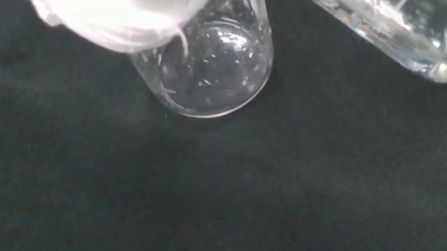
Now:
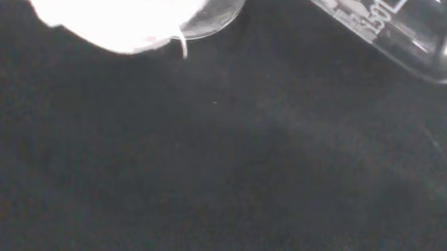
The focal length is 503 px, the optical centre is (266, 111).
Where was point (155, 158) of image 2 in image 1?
[187, 242]
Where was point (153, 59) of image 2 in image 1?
[182, 140]
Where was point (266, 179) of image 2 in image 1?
out of view
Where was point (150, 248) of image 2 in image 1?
out of view
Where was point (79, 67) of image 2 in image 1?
[113, 158]
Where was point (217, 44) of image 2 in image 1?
[246, 115]
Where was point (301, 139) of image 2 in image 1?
[348, 204]
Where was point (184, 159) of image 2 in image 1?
[217, 240]
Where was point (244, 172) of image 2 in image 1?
[284, 248]
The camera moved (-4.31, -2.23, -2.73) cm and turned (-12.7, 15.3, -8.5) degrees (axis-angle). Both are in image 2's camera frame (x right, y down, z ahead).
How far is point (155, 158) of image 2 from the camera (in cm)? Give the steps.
In image 1: (187, 242)
Lens distortion: small
With the camera's turn undone = (187, 242) rotated by (12.7, -15.3, 8.5) degrees = (33, 109)
Parallax in x = 33 - 155 = -122 px
Pixels from centre = 33 - 266 = -233 px
Depth = (focal length * move right - pixels from centre * move ahead) / parallax = (503 * (-4.31) - (-233) * (-2.73)) / (-122) = (-2167.93 - 636.09) / (-122) = -2804.02 / (-122) = 23.0 cm
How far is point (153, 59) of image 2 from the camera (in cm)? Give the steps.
In image 1: (182, 140)
Lens distortion: small
With the camera's turn undone = (182, 140) rotated by (12.7, -15.3, 8.5) degrees = (36, 0)
Parallax in x = 36 - 153 = -117 px
Pixels from centre = 36 - 266 = -230 px
Depth = (focal length * move right - pixels from centre * move ahead) / parallax = (503 * (-4.31) - (-230) * (-2.73)) / (-117) = (-2167.93 - 627.9) / (-117) = -2795.83 / (-117) = 23.9 cm
